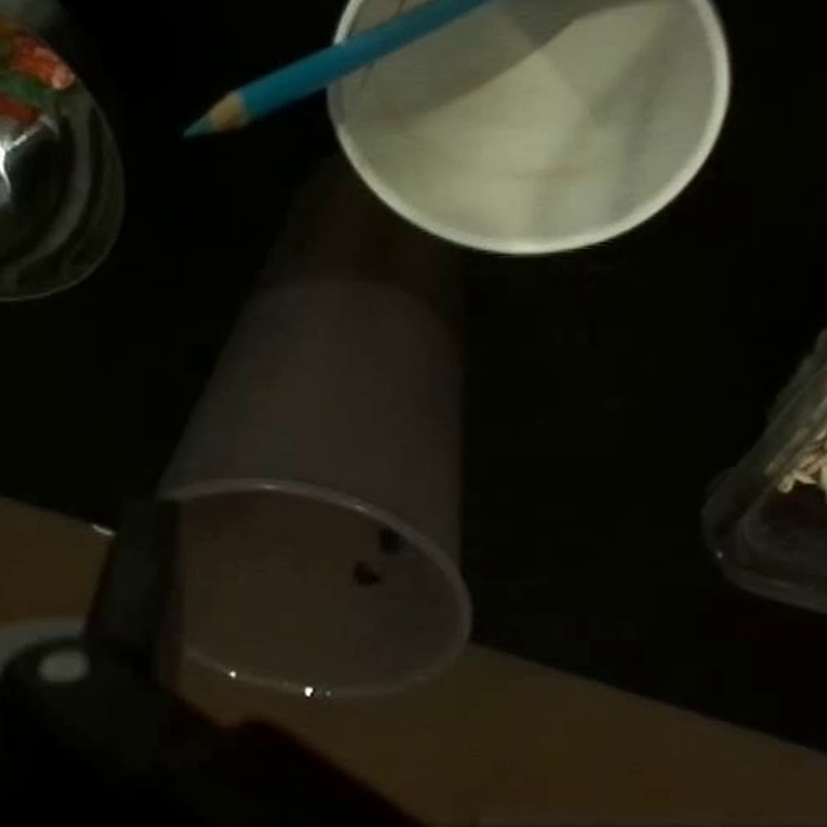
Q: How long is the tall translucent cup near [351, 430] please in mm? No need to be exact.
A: About 164 mm.
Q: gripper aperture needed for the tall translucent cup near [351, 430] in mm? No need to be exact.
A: About 81 mm.
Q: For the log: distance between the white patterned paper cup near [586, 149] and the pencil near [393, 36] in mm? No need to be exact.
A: About 67 mm.
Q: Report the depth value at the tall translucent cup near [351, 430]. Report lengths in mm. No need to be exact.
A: About 322 mm.
